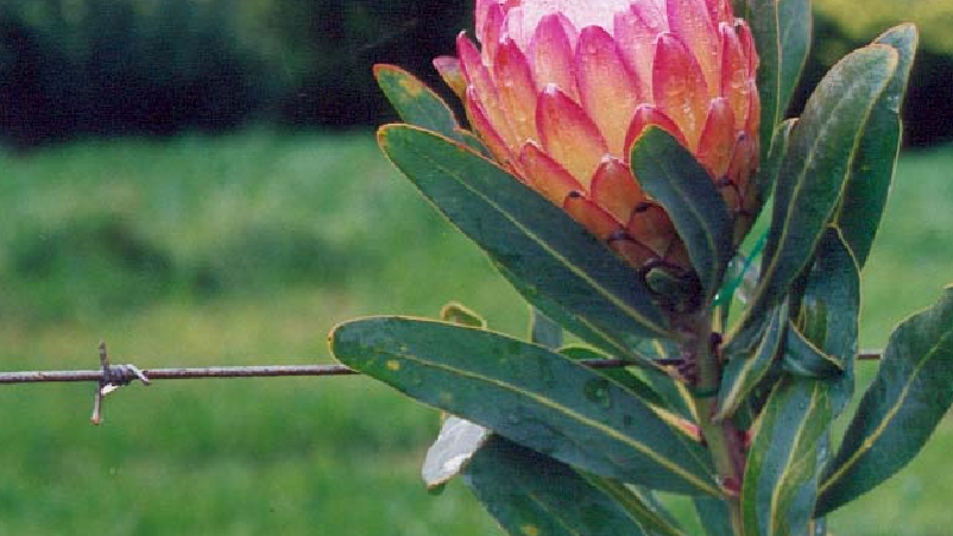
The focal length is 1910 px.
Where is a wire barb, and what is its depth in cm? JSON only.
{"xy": [112, 380], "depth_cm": 67.2}
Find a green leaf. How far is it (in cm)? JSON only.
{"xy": [527, 398], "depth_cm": 58.7}
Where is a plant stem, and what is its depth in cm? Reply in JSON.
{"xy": [719, 430], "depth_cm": 61.9}
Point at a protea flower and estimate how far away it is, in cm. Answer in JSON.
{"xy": [611, 81], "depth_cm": 55.1}
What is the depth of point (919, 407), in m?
0.597
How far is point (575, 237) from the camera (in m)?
0.570
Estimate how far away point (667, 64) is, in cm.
54.9
